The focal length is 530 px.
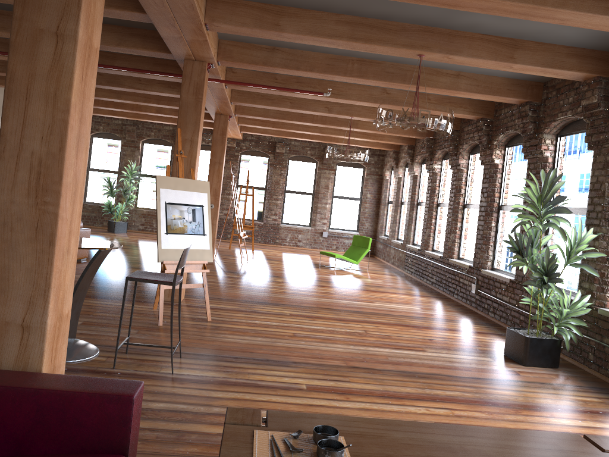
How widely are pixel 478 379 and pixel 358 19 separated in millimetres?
3684

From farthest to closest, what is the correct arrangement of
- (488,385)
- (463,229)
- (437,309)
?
1. (463,229)
2. (437,309)
3. (488,385)

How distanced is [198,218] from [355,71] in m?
2.79

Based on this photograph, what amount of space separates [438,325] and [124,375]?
441 cm

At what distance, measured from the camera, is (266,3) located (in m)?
5.29

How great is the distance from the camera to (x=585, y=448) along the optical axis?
7.26 ft

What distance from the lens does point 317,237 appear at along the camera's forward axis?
636 inches

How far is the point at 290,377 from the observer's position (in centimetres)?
434

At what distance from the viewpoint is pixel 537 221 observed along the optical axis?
5523 millimetres

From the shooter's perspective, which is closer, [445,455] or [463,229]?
[445,455]

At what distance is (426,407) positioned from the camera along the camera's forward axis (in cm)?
400

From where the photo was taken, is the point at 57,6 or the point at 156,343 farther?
the point at 156,343

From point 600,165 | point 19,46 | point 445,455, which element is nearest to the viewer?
point 445,455

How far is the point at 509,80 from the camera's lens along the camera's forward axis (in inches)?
277

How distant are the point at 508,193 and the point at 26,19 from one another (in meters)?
7.41

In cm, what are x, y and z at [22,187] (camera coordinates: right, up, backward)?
(-124, 7, -231)

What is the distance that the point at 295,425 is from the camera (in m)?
2.13

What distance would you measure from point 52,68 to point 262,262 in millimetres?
9599

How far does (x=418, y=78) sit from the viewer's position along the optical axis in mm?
5498

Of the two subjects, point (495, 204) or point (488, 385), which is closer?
point (488, 385)

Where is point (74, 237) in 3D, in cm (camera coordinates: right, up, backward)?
(-111, -16, -254)

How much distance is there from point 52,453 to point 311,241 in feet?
46.2

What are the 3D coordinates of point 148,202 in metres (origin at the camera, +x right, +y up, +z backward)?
(-4.71, 0.06, -15.88)
